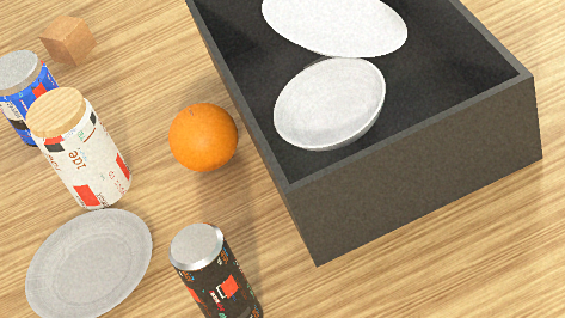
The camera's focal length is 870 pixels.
1. Report the depth value at the jar near column 79, row 147.
968 mm
2. How far does the camera sit from the can near column 216, row 281?
792 mm
3. Which has the larger depth value, the plate near column 335, row 20 or the spot at column 319, row 294?
The plate near column 335, row 20
4. Depth of the spot at column 321, row 158 from the viewer?
996 mm
5. What's the camera's distance to the spot at column 449, row 153?
859 mm
6. How far is the can near column 216, row 281 located from the plate near column 335, row 20?
375 mm
